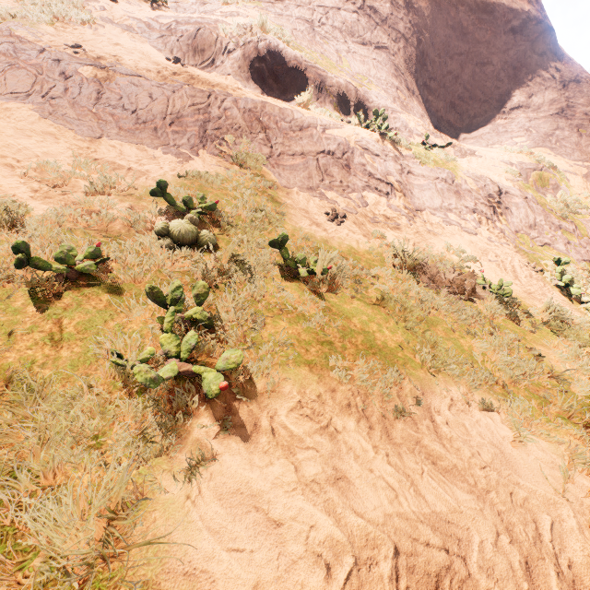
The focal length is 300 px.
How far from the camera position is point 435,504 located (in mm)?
1730

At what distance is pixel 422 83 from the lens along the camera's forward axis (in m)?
12.0

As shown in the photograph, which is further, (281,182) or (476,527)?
(281,182)

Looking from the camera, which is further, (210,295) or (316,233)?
(316,233)

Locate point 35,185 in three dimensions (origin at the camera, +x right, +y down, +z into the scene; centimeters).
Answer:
(-319, -134, 363)

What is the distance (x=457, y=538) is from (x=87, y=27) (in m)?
11.2

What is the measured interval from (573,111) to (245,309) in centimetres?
1885

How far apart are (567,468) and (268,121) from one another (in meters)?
6.75

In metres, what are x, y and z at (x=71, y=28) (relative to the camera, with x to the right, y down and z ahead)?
(-5.14, -6.14, 6.79)

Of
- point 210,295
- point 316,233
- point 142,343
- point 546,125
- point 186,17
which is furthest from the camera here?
point 546,125

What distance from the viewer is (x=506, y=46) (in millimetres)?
13523

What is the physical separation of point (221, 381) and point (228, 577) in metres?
0.84

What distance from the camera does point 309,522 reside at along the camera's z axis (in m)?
1.44

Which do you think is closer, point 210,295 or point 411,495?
point 411,495

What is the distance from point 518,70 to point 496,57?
4.15 feet

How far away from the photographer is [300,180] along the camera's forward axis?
582 cm

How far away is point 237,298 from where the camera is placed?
8.73 feet

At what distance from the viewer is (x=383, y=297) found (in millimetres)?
3625

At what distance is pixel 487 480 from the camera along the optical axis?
193 centimetres

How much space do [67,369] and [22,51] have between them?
7.27 m

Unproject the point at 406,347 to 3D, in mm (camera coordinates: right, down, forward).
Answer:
(1138, 533, 3021)

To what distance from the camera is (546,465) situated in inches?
86.7

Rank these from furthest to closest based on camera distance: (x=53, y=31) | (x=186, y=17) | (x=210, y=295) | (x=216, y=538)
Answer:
(x=186, y=17), (x=53, y=31), (x=210, y=295), (x=216, y=538)
